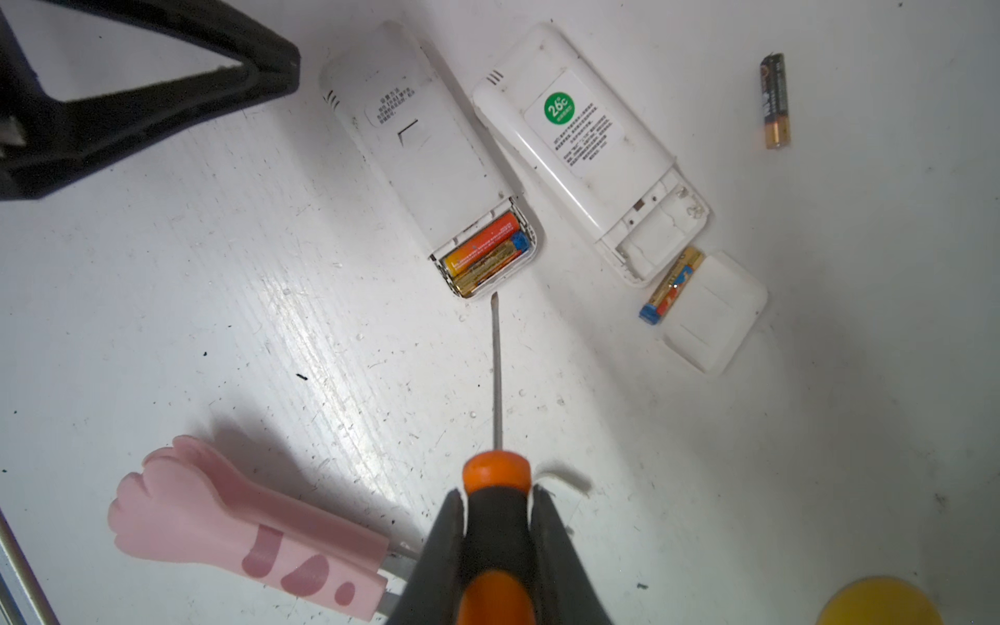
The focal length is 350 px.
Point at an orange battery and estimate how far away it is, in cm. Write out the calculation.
Location: (505, 224)
Edge pixels: (446, 269), (516, 218)
Apparent size = sqrt((516 - 446)^2 + (269 - 218)^2) = 87 px
Physical size ≈ 4.2 cm
Distance from the camera = focal length * physical size / apparent size = 350 * 4.2 / 87 = 16.9 cm
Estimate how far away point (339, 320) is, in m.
0.19
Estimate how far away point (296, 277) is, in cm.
18.8
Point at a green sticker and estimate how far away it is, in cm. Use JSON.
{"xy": [560, 107], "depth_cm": 17.2}
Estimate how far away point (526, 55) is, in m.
0.17
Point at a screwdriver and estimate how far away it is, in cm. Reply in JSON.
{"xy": [498, 567], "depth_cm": 6.7}
